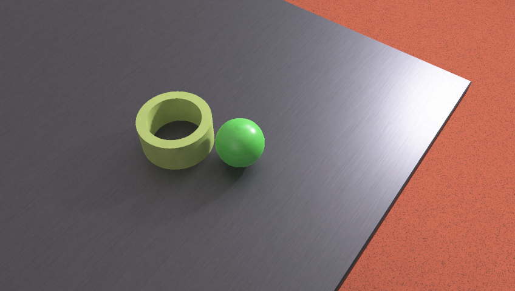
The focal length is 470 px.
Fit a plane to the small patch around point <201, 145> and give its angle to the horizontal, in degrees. 90
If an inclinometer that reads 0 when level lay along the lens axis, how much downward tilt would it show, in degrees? 52
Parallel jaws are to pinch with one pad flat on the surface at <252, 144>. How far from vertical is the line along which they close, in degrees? 51
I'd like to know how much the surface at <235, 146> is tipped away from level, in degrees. 48
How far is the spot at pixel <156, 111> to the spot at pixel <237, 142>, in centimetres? 14.1
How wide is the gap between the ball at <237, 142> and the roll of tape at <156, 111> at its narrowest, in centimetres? 1.0
